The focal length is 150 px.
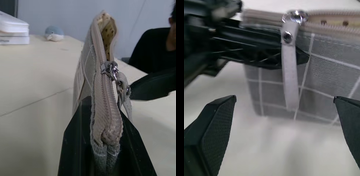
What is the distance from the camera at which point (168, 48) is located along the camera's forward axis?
2.717 ft

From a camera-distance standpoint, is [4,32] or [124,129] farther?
[4,32]

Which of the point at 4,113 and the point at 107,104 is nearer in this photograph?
the point at 107,104

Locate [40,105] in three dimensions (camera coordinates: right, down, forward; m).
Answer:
(-0.087, 0.032, 0.264)

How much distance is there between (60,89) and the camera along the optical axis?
0.326 metres

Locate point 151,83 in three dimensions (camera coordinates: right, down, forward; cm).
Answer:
(6.1, -0.4, 14.3)

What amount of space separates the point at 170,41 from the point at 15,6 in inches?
33.89

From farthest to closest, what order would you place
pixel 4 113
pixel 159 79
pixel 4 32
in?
pixel 4 32, pixel 4 113, pixel 159 79

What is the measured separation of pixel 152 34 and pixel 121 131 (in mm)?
937

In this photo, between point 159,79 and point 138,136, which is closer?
point 138,136

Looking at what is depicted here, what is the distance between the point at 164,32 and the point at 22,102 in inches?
34.46

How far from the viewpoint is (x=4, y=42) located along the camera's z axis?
0.454 m

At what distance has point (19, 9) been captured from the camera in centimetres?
79.9

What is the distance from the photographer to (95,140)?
5.8cm

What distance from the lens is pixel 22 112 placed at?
23.6cm

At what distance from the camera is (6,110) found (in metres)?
0.229

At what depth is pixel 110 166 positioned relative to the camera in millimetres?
58

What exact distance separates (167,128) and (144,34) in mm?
710

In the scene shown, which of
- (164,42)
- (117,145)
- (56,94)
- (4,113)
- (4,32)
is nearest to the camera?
(117,145)

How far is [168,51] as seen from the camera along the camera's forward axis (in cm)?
83.3

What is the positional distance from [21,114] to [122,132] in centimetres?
20.9

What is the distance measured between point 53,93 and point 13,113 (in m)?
0.095

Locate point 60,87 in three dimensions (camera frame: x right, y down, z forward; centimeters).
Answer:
(-6.5, -0.2, 33.5)
